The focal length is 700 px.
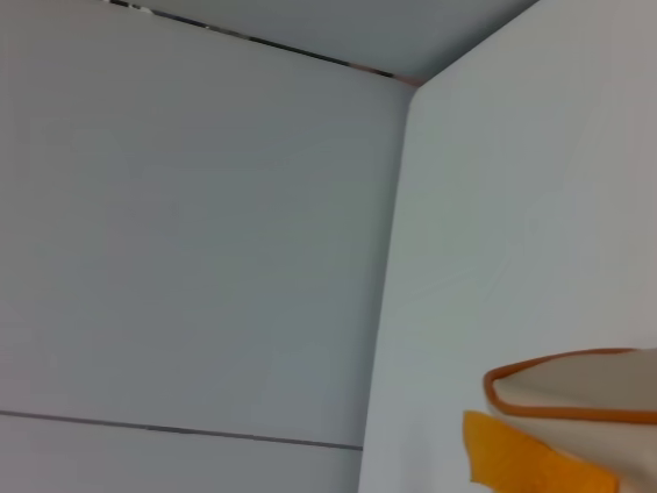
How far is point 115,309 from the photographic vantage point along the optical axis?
71.0 cm

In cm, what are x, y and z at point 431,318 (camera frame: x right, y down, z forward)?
(9.7, 6.7, 66.1)

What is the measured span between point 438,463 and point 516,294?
167mm

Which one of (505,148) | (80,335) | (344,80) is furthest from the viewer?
(344,80)

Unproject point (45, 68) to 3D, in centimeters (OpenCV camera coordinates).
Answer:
(-28.2, -17.8, 71.1)

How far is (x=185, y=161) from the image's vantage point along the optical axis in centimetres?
74.9

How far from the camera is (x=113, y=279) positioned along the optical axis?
71.2cm

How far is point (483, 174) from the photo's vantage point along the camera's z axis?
619mm

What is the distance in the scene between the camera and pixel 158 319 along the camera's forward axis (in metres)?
0.723

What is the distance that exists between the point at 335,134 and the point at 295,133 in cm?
4.8

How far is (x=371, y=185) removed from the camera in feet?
2.685

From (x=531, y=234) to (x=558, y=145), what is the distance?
0.222ft

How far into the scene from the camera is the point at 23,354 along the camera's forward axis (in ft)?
2.224

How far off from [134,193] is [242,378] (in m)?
0.223

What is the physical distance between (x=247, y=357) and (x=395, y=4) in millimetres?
386

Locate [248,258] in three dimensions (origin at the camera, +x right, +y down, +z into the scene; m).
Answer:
(-0.087, 0.013, 0.760)

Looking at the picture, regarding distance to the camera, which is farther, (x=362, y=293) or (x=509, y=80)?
(x=362, y=293)

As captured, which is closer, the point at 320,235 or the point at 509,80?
the point at 509,80

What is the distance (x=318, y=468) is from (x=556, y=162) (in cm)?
42.5

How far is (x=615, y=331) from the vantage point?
0.423 meters

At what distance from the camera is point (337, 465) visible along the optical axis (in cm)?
76.7

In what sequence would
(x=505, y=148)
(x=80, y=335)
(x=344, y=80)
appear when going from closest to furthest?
(x=505, y=148), (x=80, y=335), (x=344, y=80)

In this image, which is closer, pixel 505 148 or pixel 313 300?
pixel 505 148
